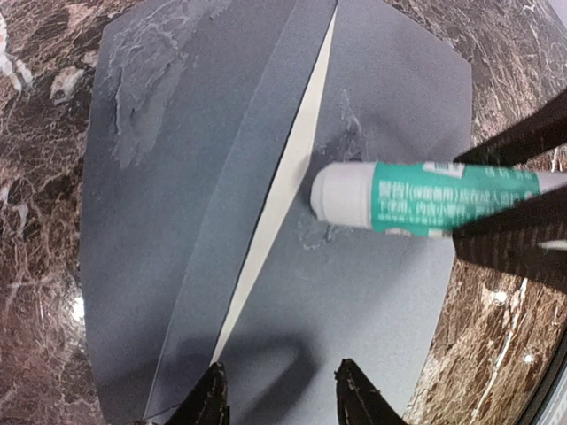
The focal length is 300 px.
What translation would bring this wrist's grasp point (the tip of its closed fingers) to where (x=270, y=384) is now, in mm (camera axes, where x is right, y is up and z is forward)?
(-4, -9, 7)

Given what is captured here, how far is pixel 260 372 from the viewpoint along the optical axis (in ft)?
0.33

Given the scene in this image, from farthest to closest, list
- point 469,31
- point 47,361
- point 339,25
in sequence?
point 469,31 > point 339,25 > point 47,361

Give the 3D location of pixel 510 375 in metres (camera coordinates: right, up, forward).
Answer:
(0.157, -0.108, 0.140)

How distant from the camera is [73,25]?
9.1 centimetres

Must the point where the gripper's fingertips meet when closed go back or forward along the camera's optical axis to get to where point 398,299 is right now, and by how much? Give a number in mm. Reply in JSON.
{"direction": "forward", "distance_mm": 25}

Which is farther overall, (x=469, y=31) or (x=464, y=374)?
(x=469, y=31)

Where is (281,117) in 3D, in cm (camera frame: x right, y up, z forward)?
(0.2, 3.6, 11.0)

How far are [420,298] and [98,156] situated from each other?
0.14 m

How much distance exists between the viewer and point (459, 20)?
155 millimetres

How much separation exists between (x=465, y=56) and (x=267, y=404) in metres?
0.22

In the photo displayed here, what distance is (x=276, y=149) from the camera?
108 mm

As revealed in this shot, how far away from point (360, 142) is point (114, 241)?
99 millimetres

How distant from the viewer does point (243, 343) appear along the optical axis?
0.324 feet

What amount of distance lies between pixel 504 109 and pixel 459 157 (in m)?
0.13

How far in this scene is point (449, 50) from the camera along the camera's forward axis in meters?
0.15

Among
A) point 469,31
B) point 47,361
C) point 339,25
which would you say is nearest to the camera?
point 47,361

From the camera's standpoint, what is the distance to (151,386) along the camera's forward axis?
0.09 metres

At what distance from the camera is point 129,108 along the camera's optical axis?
0.312 feet

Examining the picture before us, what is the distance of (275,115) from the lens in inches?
4.32

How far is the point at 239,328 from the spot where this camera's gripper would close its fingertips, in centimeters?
2.2

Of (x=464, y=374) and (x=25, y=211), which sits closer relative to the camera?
(x=25, y=211)

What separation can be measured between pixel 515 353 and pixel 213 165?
21.3cm

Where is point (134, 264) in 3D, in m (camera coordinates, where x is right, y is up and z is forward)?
(-0.046, -0.017, 0.091)

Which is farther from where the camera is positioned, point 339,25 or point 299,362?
point 339,25

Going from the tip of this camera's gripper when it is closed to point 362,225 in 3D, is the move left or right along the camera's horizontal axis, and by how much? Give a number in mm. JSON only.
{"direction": "right", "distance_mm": 25}

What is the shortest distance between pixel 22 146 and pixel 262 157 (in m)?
0.09
